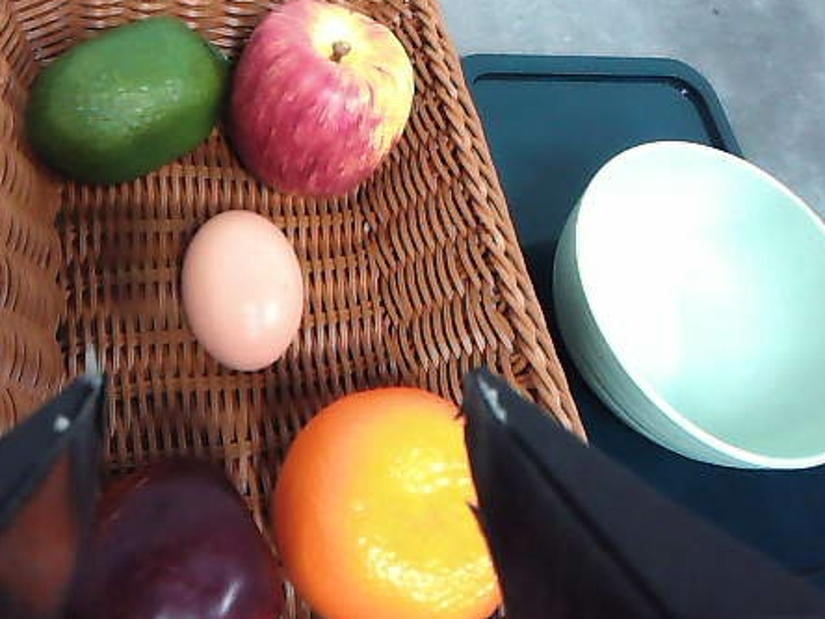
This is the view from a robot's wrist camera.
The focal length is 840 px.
distance from camera to the bowl seen at column 708, row 298:
15.8 inches.
width of the apple seen at column 326, row 75 in scene:
2.7 inches.
the bowl seen at column 708, row 298–the green avocado-like fruit seen at column 130, row 97 distance:
11.3 inches.
the green avocado-like fruit seen at column 130, row 97 size along longest axis:
3.1 inches.
the green avocado-like fruit seen at column 130, row 97 width:
2.1 inches.
